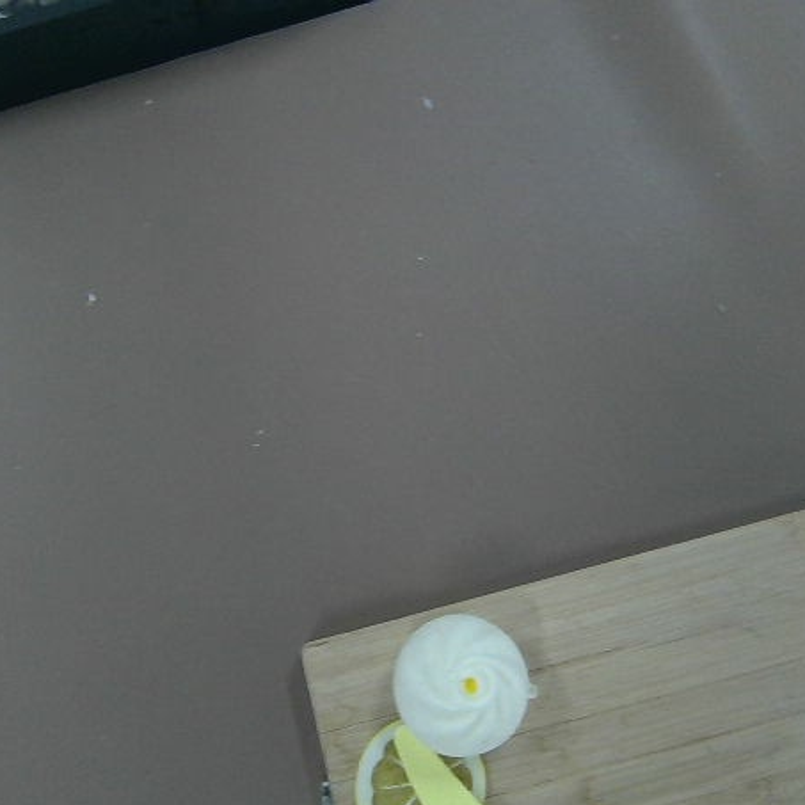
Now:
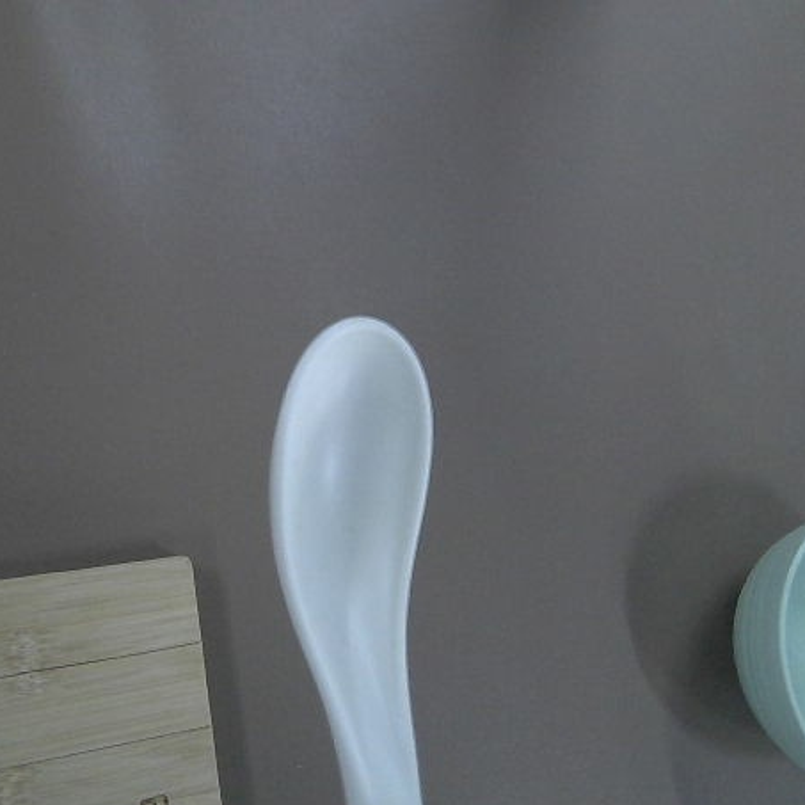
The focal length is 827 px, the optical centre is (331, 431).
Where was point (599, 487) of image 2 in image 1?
out of view
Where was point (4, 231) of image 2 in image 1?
[741, 247]
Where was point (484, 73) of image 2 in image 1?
out of view
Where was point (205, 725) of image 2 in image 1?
out of view
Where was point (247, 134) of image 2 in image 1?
out of view
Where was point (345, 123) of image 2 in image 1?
out of view
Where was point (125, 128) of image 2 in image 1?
[804, 144]
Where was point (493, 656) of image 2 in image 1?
out of view
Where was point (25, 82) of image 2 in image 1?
[721, 130]
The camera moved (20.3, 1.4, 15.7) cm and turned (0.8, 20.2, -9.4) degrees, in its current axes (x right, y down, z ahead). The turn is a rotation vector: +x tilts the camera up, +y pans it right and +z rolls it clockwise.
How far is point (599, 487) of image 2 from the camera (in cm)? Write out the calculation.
Match in image 1: out of view, so can't triangulate
Estimated depth ≈ 40.9 cm
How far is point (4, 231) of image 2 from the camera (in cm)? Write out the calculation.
Match in image 1: (741, 247)
Lens distortion: small
Without the rotation = (741, 247) rotated by (-0.8, -20.2, 9.4) degrees = (441, 317)
Disparity in x = 441 - 4 = 437 px
Pixels from centre = 441 - 331 = 110 px
Depth = (focal length · move right - pixels from centre · move ahead) / disparity = (827 · 20.3 - 110 · 15.7) / 437 = (16788.1 - 1727) / 437 = 15061.1 / 437 = 34.5 cm
